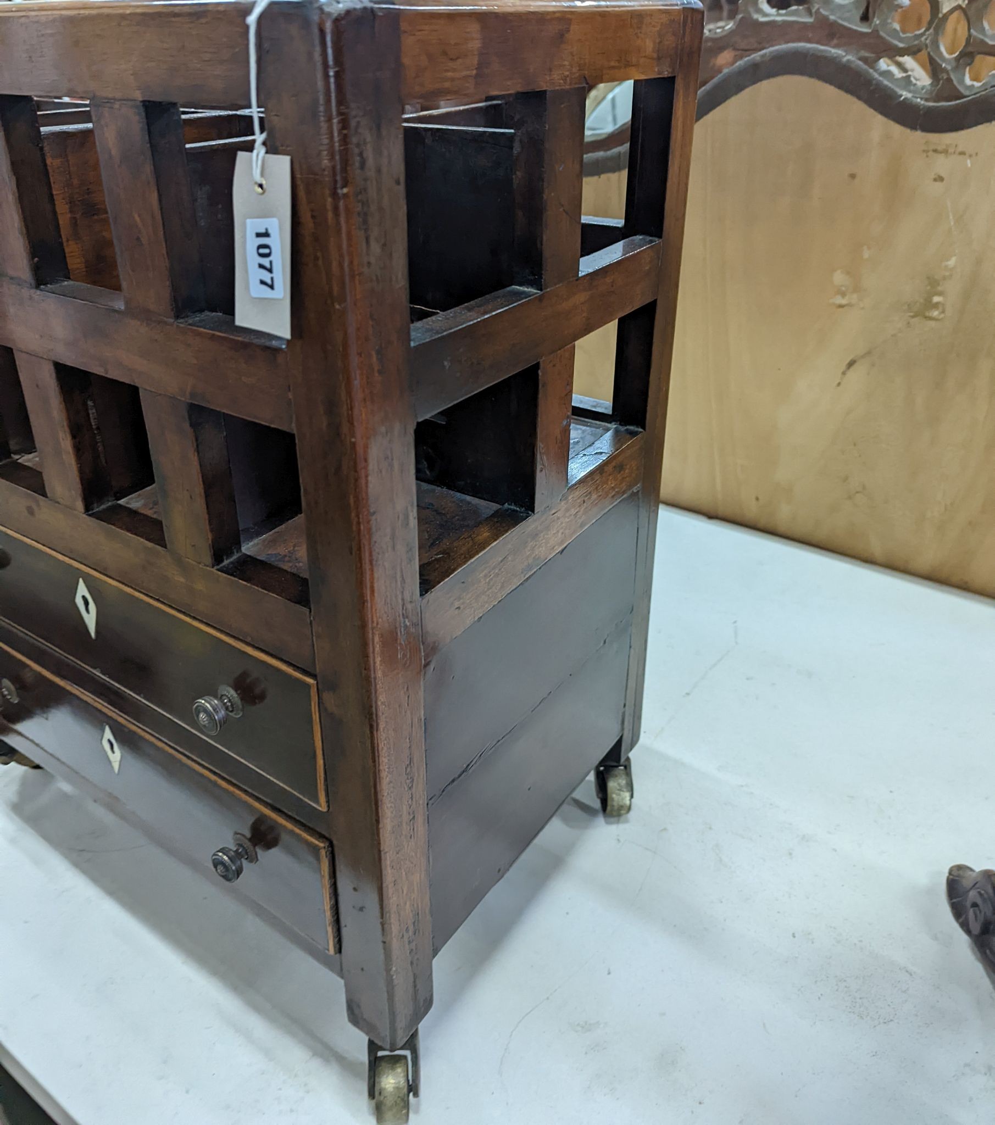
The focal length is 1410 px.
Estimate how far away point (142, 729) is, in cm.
88.1
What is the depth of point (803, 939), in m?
0.998
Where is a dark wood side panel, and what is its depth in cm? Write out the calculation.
Pixel: (521, 784)
Endpoints: (433, 940), (629, 622)
Span in the image = sqrt((629 - 433)**2 + (940 - 622)**2) = 374 px
Real span ~ 24.3 cm
Depth = focal length * real span / span in the image = 1410 * 24.3 / 374 = 91.6 cm
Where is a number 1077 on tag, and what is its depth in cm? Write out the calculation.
Pixel: (265, 258)
Endpoints: (260, 218), (270, 299)
Span in the image = sqrt((270 - 260)**2 + (299 - 218)**2) = 82 px
Real span ~ 3.6 cm
Depth = focal length * real span / span in the image = 1410 * 3.6 / 82 = 61.9 cm
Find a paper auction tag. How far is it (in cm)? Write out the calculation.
Pixel: (263, 244)
Endpoints: (263, 330), (266, 154)
Span in the image = sqrt((266 - 263)**2 + (330 - 154)**2) = 176 px
Real span ~ 7.8 cm
Depth = focal length * real span / span in the image = 1410 * 7.8 / 176 = 62.5 cm
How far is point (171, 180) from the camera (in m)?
0.675
